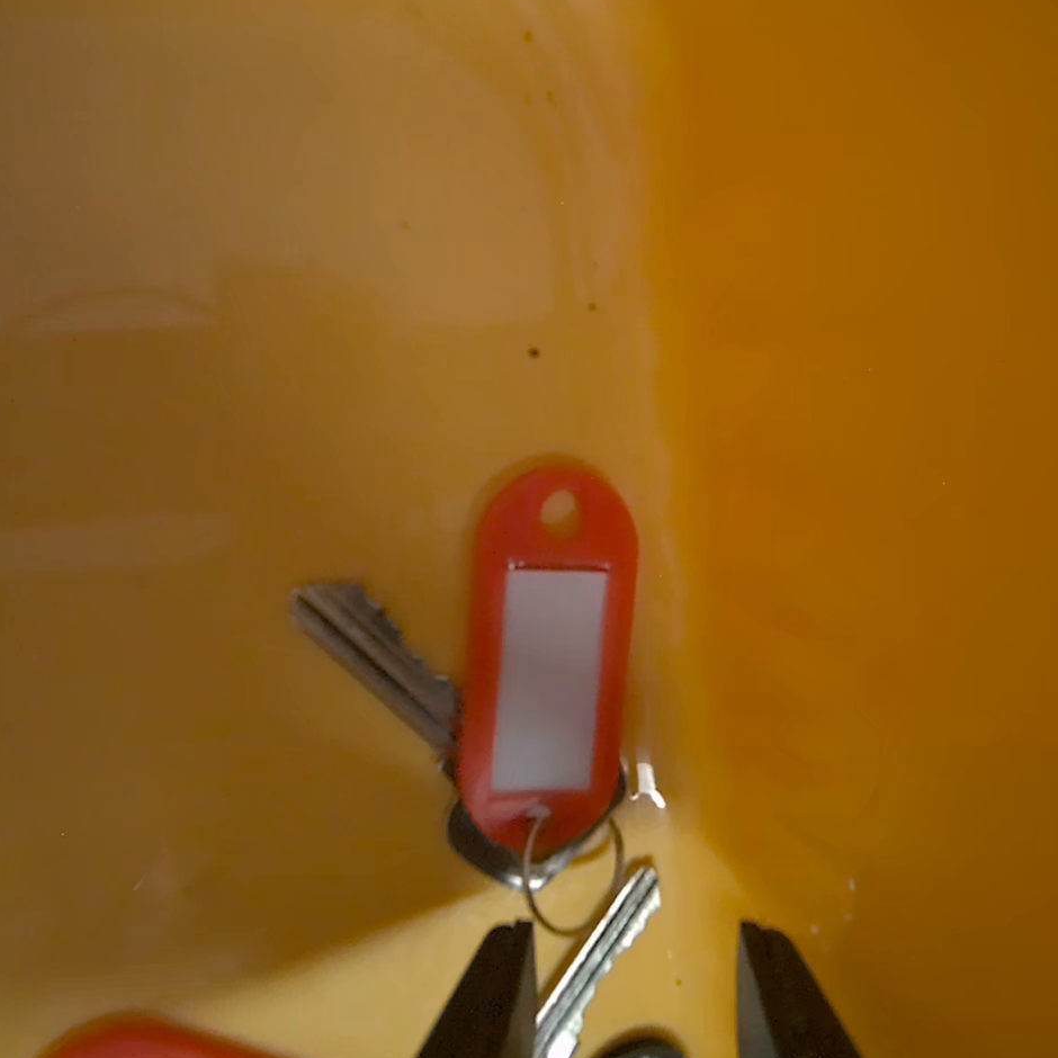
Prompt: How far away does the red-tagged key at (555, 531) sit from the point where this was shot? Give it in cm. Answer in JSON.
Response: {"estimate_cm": 10.1}

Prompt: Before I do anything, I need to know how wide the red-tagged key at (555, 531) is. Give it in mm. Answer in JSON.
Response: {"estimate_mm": 23}

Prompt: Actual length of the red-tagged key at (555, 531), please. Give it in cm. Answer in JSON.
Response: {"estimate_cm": 4.8}

